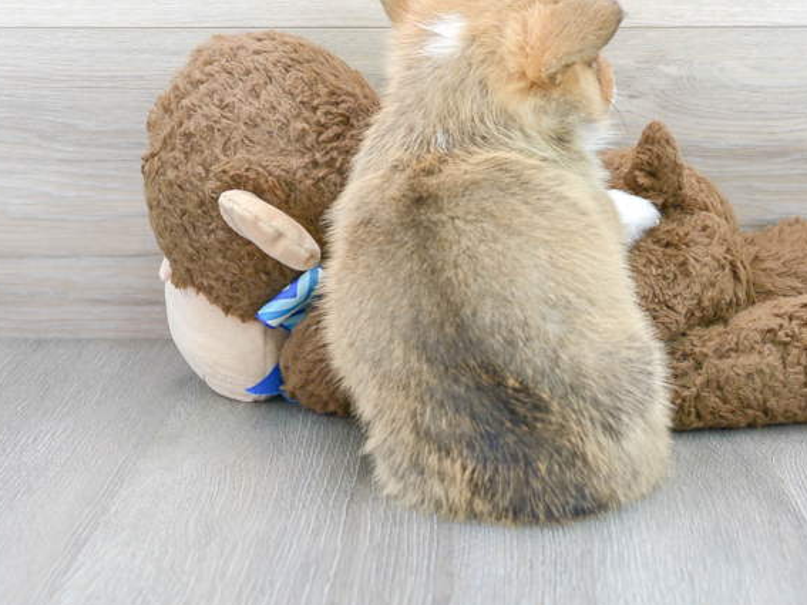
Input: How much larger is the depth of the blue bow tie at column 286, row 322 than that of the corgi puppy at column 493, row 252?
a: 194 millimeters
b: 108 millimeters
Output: b
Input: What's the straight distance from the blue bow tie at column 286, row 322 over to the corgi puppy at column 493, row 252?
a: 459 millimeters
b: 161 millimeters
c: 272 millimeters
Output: b
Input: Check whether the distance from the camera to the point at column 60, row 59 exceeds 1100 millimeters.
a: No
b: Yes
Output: a
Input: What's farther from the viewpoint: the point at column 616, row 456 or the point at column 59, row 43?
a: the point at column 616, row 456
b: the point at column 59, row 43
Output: b
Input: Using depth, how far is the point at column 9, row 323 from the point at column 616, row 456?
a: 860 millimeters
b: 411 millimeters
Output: b
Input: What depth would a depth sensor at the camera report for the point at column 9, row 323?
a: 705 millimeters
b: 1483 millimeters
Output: a
